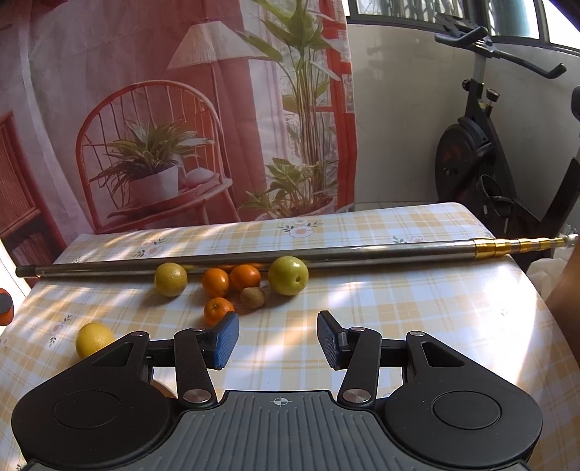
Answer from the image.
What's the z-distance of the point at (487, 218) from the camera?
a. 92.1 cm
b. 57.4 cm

b

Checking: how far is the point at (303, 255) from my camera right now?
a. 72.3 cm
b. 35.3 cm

b

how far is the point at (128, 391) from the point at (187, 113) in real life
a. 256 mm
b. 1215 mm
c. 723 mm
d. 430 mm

c

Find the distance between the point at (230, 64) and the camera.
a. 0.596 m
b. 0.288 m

a

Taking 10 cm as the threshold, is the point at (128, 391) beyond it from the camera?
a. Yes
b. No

b

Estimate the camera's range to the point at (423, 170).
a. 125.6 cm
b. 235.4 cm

a

